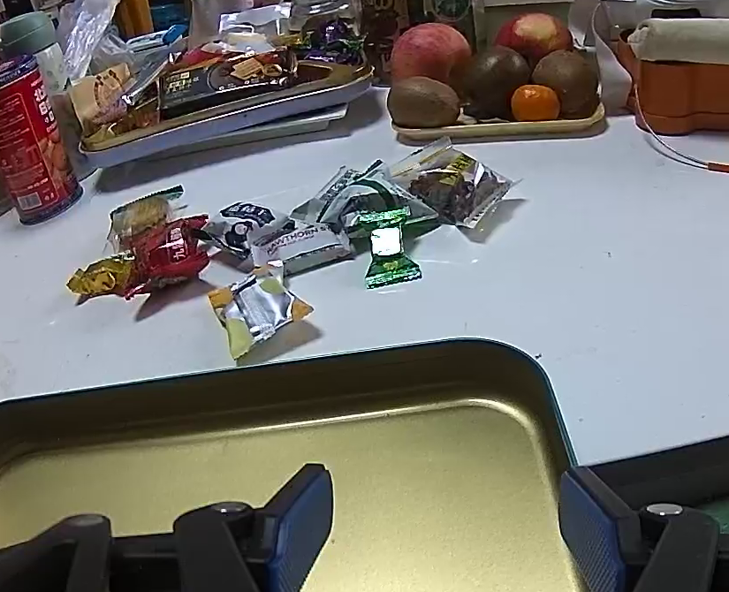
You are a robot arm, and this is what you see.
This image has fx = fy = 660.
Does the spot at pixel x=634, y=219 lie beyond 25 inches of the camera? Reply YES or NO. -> NO
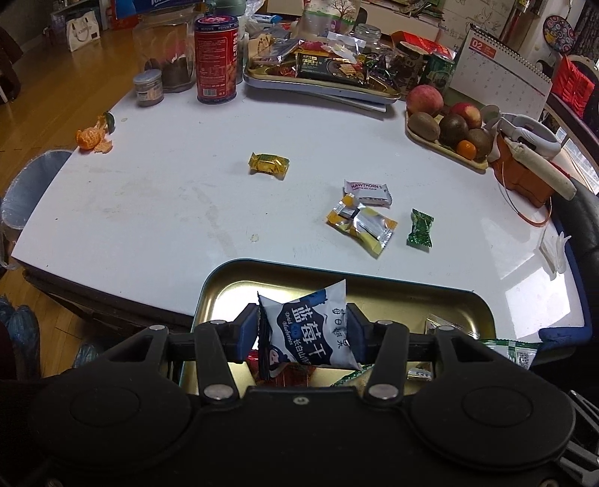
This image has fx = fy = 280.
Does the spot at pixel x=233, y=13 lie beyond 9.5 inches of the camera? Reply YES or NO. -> YES
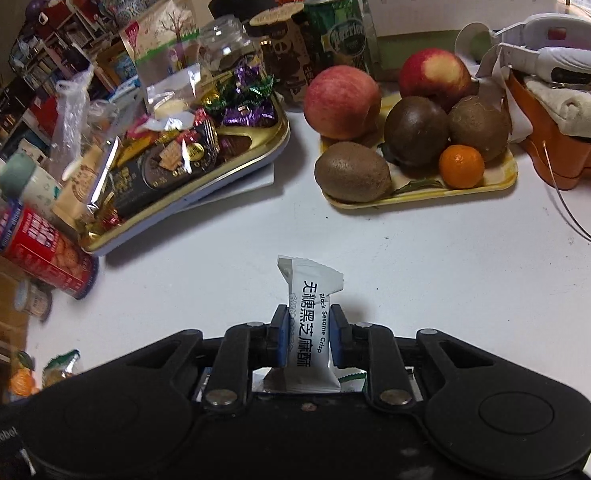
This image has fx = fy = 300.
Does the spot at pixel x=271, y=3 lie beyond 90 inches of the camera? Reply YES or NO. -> NO
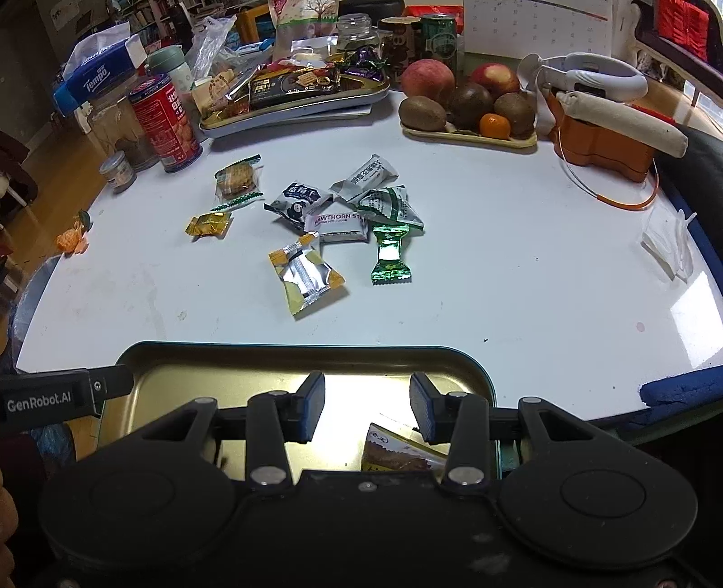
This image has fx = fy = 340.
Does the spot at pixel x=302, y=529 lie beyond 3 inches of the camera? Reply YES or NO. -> NO
